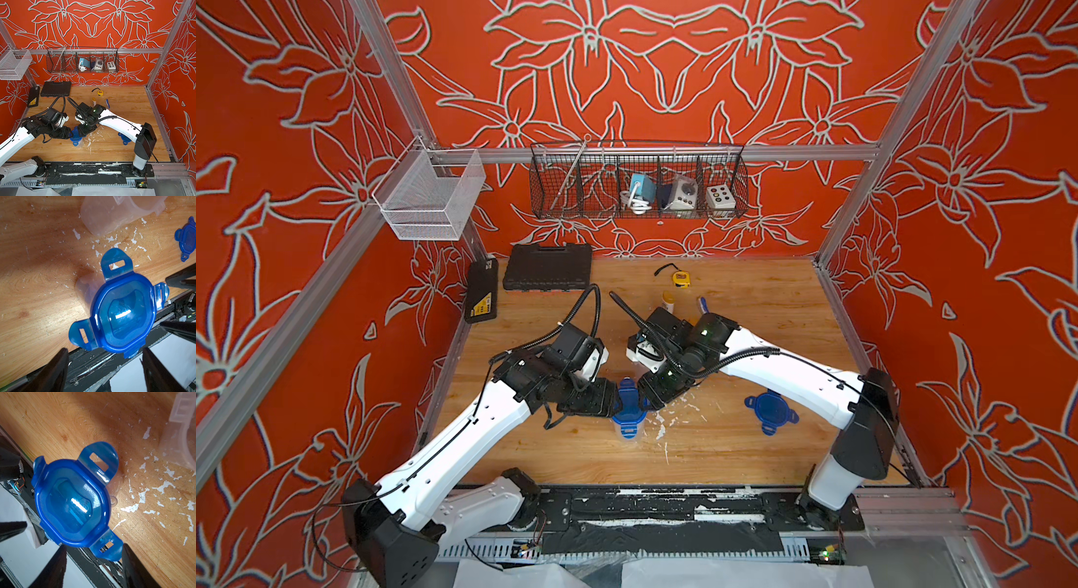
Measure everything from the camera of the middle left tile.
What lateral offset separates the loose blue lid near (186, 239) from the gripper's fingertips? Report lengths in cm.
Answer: 26.2 cm right
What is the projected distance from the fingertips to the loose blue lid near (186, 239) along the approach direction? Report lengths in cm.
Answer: 32.2 cm
